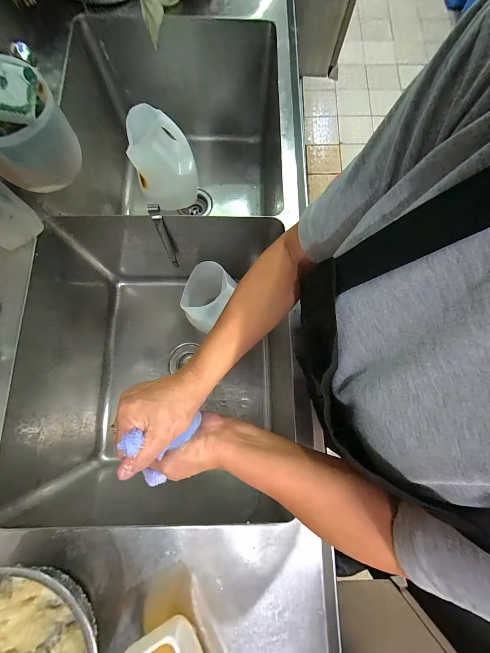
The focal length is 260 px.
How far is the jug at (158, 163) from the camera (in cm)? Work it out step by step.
Edge pixels: (138, 104), (182, 209)
Physical span ≈ 31.2 cm
Span in pixels = √((182 - 138)² + (209 - 104)²) = 114 px
Depth = focal length × physical span / span in pixels = 260 × 31.2 / 114 = 71.2 cm
